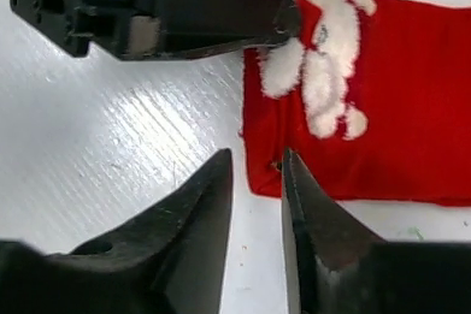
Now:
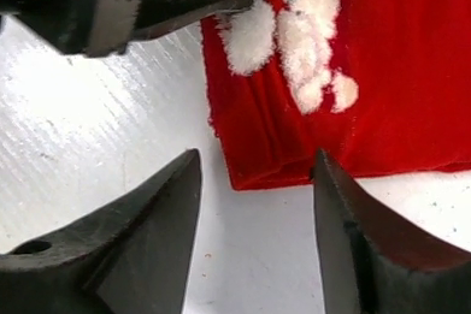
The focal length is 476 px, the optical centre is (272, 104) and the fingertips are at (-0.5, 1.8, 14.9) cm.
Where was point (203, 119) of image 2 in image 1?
[235, 133]
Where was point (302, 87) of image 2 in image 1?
[320, 114]
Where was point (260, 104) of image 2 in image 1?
[281, 122]
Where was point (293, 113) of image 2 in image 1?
[304, 134]
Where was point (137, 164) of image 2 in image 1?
[185, 170]
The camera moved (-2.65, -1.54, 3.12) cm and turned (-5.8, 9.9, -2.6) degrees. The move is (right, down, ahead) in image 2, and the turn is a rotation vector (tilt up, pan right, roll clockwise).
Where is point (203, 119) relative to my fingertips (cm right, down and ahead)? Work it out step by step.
In image 1: (235, 133)
Lens distortion: small
Corrected for the turn = (235, 133) rotated by (5.8, -9.9, 2.6) degrees = (150, 81)
Parallax in x = 150 - 203 = -53 px
Pixels from centre = 150 - 272 = -122 px
Depth = (focal length * move right - pixels from centre * move ahead) / parallax = (476 * (-2.65) - (-122) * 3.12) / (-53) = (-1261.4 - (-380.64)) / (-53) = -880.76 / (-53) = 16.6 cm
Right of the camera = (x - centre x) * depth / focal length = (203 - 272) * 16.6 / 476 = -2.4 cm
Down from the camera = (y - centre y) * depth / focal length = (119 - 104) * 16.6 / 476 = 0.5 cm
Offset = (right, down, depth) - fingertips = (-2.4, 0.5, 16.6) - (-0.5, 1.8, 14.9) = (-1.9, -1.3, 1.7) cm
Between the fingers? no
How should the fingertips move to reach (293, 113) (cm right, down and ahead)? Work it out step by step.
In image 1: (304, 134)
Lens distortion: small
Corrected for the turn = (304, 134) rotated by (5.8, -9.9, 2.6) degrees = (221, 85)
Parallax in x = 221 - 293 = -72 px
Pixels from centre = 221 - 272 = -51 px
Depth = (focal length * move right - pixels from centre * move ahead) / parallax = (476 * (-2.65) - (-51) * 3.12) / (-72) = (-1261.4 - (-159.12)) / (-72) = -1102.28 / (-72) = 15.3 cm
Right of the camera = (x - centre x) * depth / focal length = (293 - 272) * 15.3 / 476 = 0.7 cm
Down from the camera = (y - centre y) * depth / focal length = (113 - 104) * 15.3 / 476 = 0.3 cm
Offset = (right, down, depth) - fingertips = (0.7, 0.3, 15.3) - (-0.5, 1.8, 14.9) = (1.2, -1.5, 0.4) cm
Between the fingers? maybe
